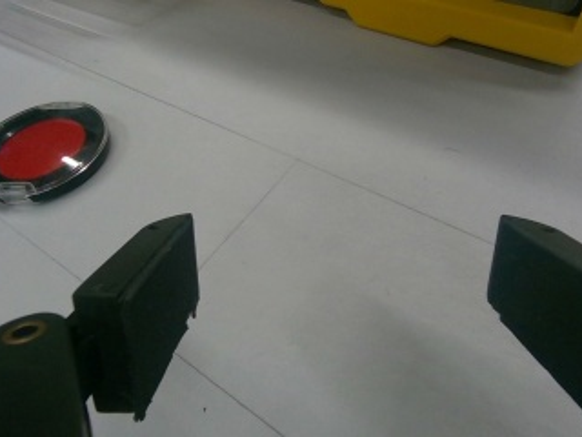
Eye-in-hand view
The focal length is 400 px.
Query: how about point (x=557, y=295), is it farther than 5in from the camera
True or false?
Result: False.
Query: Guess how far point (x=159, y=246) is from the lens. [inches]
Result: Roughly 3.2in.
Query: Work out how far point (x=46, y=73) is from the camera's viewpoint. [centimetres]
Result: Roughly 24.2cm.
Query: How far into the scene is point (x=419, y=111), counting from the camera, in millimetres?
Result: Roughly 192mm.
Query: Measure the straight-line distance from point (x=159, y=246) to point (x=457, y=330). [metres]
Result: Roughly 0.100m.
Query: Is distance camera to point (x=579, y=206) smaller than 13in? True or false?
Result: True.
